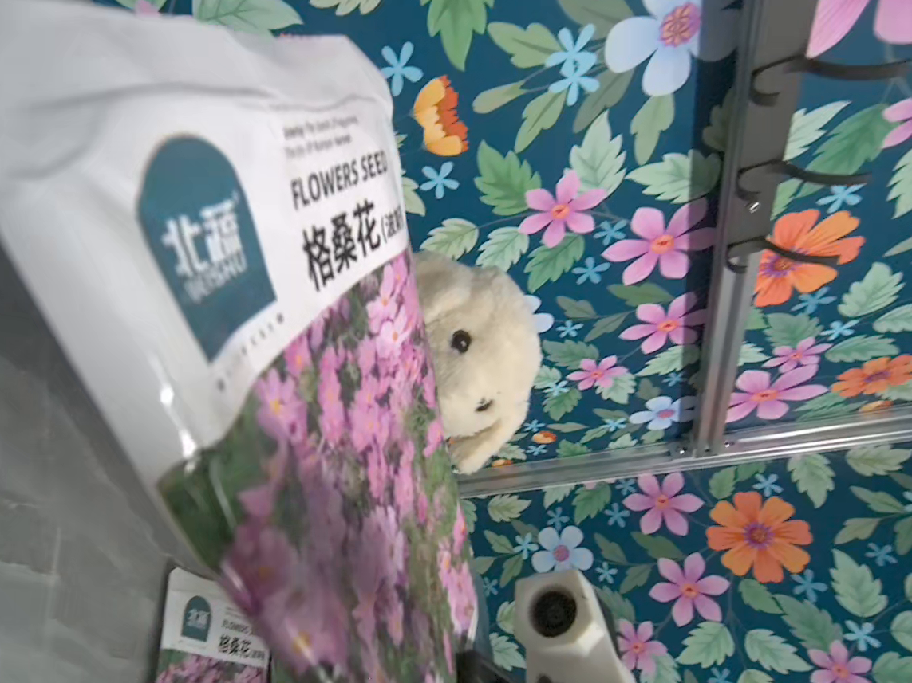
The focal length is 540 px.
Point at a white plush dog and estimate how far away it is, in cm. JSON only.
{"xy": [484, 342], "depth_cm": 35.1}
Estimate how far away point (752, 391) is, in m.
0.682
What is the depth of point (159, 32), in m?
0.072
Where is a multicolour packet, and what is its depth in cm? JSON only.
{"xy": [175, 156], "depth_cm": 6.9}
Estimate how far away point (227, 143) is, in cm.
7.9
